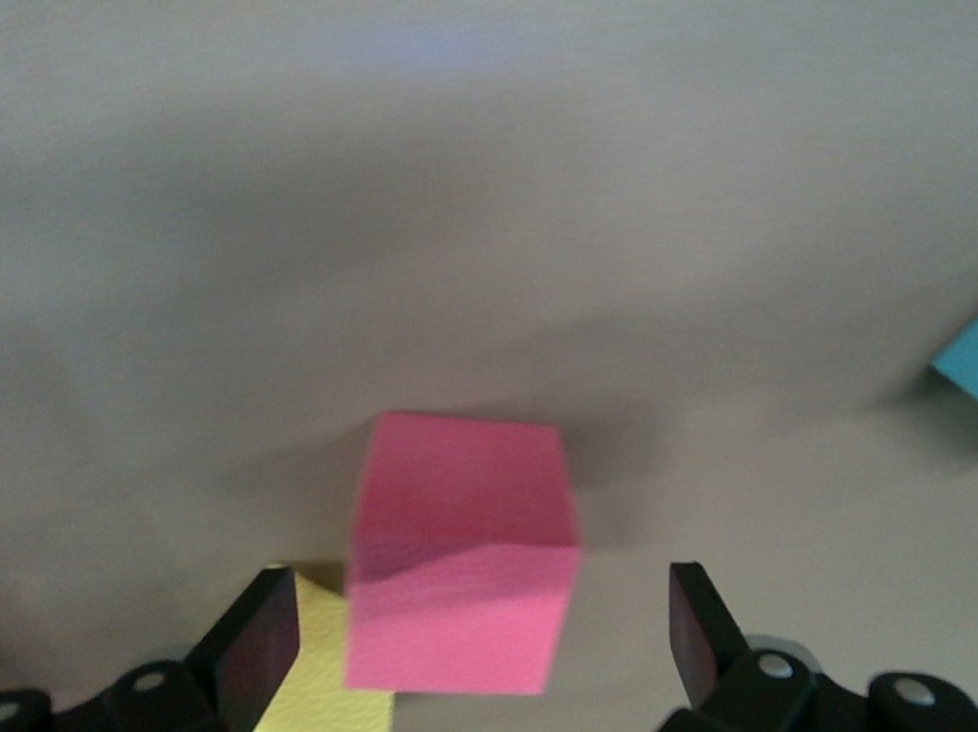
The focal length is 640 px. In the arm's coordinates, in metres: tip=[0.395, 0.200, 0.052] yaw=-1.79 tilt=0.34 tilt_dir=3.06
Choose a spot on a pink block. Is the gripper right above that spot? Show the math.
Pink block: pixel (466, 544)
Where the gripper would land: (485, 564)
Error right in the picture: about -0.005 m
Error up in the picture: about 0.007 m
Picture right, in the arm's axes = (cos(yaw), sin(yaw)) = (cos(-1.79), sin(-1.79)) = (-0.217, -0.976)
Picture up, in the arm's axes = (-sin(yaw), cos(yaw)) = (0.976, -0.217)
Move = error right * picture right + error up * picture up = -0.005 * (-0.217, -0.976) + 0.007 * (0.976, -0.217) = (0.008, 0.003) m
Goal = tip + move = (0.395, 0.200) + (0.008, 0.003) = (0.403, 0.203) m
Length of the move = sqrt(0.008^2 + 0.003^2) = 0.009 m
Lined up (within 0.02 m)? 0.009 < 0.02, so yes
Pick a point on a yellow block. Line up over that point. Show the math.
Yellow block: pixel (311, 700)
Where the gripper would land: (485, 564)
Error right in the picture: about -0.062 m
Error up in the picture: about -0.074 m
Picture right, in the arm's axes = (cos(yaw), sin(yaw)) = (cos(-1.79), sin(-1.79)) = (-0.217, -0.976)
Picture up, in the arm's axes = (-sin(yaw), cos(yaw)) = (0.976, -0.217)
Move = error right * picture right + error up * picture up = -0.062 * (-0.217, -0.976) + (-0.074) * (0.976, -0.217) = (-0.059, 0.077) m
Goal = tip + move = (0.395, 0.200) + (-0.059, 0.077) = (0.336, 0.277) m
Length of the move = sqrt((-0.059)^2 + 0.077^2) = 0.097 m
Lined up before the move (within 0.02 m)? 0.097 >= 0.02, so no
